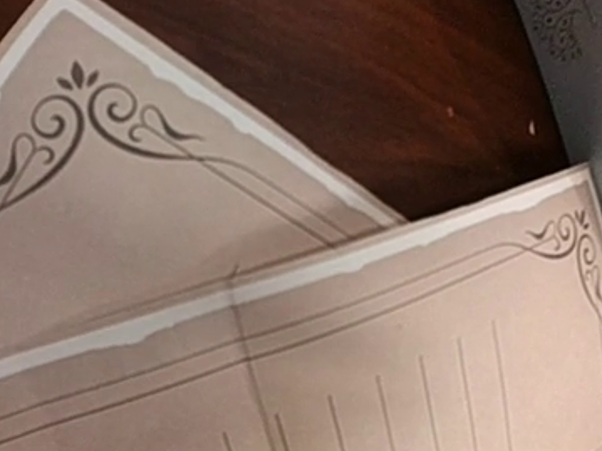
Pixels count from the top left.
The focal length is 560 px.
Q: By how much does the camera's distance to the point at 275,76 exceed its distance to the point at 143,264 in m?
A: The depth gap between the point at 143,264 and the farther point at 275,76 is 0.021 metres.
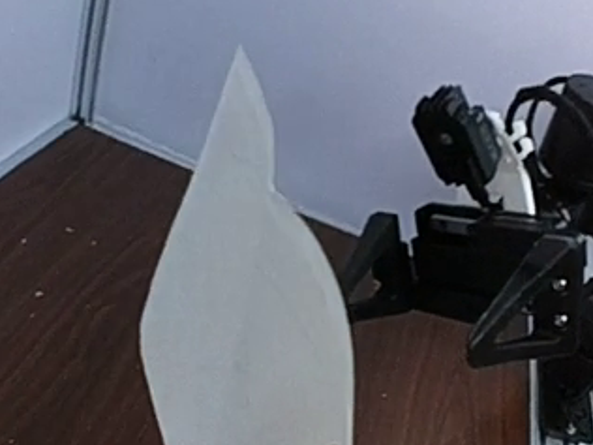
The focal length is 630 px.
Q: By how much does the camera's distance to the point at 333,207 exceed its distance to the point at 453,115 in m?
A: The depth gap between the point at 453,115 and the farther point at 333,207 is 0.601 metres.
